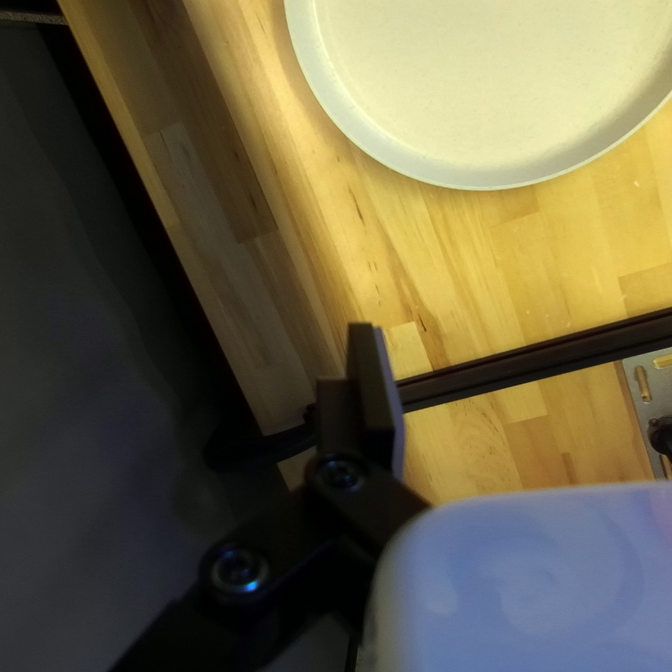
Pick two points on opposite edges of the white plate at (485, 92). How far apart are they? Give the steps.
Actual span ≈ 21.4 cm
Edge pixels: (315, 94), (670, 94)
Span in the image = 670 - 315 = 355 px
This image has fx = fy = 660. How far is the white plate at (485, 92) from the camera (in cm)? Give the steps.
Depth = focal length · actual span / span in the image = 660 · 21.4 / 355 = 39.8 cm
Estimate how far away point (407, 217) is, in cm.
46.1
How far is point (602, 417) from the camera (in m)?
0.491
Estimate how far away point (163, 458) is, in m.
0.599
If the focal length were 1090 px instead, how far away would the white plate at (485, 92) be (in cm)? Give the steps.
Depth = focal length · actual span / span in the image = 1090 · 21.4 / 355 = 65.7 cm
